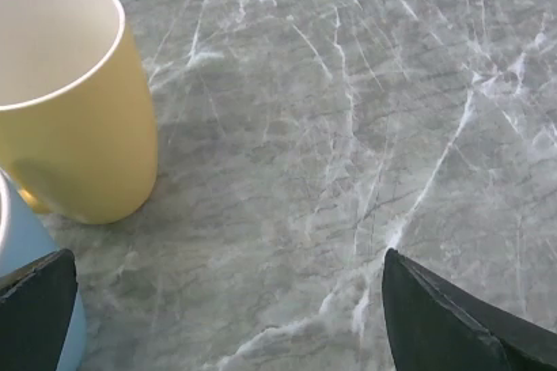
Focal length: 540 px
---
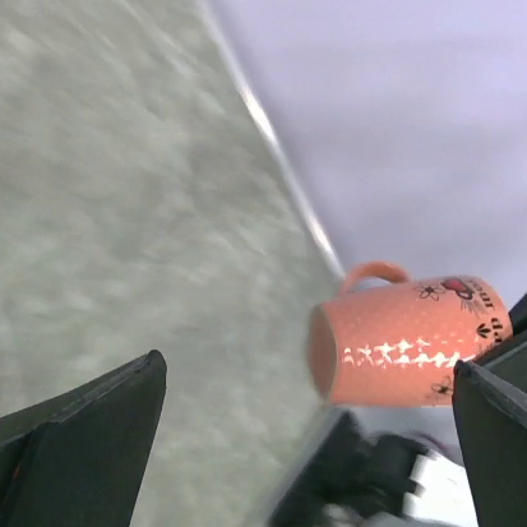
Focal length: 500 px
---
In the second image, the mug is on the right.
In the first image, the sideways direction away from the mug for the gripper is right.
